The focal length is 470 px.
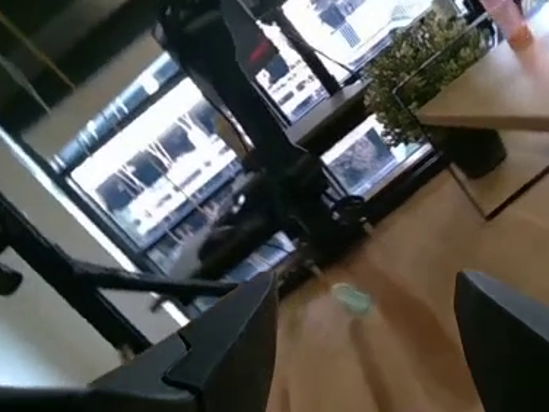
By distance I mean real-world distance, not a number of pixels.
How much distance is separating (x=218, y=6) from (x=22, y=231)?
43.1cm

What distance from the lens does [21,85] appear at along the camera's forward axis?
3437 mm

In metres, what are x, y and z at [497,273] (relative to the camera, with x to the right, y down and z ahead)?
(0.203, 0.062, 0.412)

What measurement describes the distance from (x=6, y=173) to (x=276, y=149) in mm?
3158

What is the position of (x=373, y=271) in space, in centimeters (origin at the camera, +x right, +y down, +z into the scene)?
(12.8, 8.4, 60.1)

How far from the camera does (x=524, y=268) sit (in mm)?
391

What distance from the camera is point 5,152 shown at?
11.113 feet

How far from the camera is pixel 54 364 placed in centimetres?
269.9

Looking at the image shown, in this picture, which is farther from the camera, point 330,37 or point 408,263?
point 330,37

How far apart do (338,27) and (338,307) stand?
345.3cm

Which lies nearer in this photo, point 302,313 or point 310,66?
point 302,313

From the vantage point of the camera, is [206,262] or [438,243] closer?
[438,243]

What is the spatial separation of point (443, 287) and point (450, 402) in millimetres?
145

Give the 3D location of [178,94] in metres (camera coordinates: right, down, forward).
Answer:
(-0.650, -0.776, 3.403)

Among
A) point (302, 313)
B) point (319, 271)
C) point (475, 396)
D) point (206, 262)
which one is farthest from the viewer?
point (206, 262)

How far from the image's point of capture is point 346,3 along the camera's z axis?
3.610 metres

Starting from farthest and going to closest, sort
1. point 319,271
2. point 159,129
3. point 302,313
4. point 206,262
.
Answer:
point 159,129, point 206,262, point 319,271, point 302,313

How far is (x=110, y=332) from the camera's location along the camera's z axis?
2.538 ft

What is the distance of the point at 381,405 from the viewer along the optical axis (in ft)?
1.249

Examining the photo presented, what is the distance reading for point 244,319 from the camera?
7.9 centimetres

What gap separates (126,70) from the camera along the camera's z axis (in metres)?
3.431

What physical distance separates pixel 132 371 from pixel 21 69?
12.702ft

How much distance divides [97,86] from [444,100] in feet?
11.140
